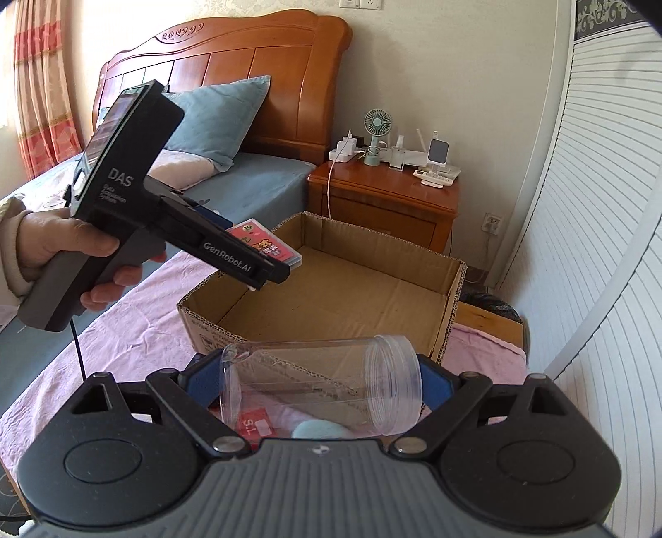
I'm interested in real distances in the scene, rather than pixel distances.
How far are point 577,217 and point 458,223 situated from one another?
64.2 cm

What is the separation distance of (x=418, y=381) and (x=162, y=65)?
1794 mm

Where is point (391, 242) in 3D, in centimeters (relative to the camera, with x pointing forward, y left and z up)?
(41.5, -9.8, 5.7)

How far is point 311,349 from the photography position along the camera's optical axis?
121 millimetres

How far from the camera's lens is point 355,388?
0.116m

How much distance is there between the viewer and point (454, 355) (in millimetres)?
351

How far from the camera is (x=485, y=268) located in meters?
1.289

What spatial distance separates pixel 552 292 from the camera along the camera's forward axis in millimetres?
677

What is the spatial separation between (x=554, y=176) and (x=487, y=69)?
463mm

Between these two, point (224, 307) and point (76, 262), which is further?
point (224, 307)

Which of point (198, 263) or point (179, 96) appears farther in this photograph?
point (179, 96)

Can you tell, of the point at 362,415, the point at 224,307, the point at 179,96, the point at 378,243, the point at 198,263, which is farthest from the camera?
the point at 179,96

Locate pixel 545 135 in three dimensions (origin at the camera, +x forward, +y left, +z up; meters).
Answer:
(0.827, -0.847, 0.558)

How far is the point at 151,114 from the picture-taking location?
0.403ft

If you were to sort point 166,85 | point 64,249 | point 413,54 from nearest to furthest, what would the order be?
1. point 64,249
2. point 413,54
3. point 166,85

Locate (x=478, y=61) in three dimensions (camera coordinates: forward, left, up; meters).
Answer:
(0.802, -0.584, 0.821)

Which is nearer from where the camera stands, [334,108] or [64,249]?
[64,249]

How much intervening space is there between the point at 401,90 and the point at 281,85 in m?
0.460

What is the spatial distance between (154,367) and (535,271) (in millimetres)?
1068

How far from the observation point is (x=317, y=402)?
0.377 feet

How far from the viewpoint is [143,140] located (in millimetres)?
129

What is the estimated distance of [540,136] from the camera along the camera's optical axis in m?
0.844

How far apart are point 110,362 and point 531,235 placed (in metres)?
1.273
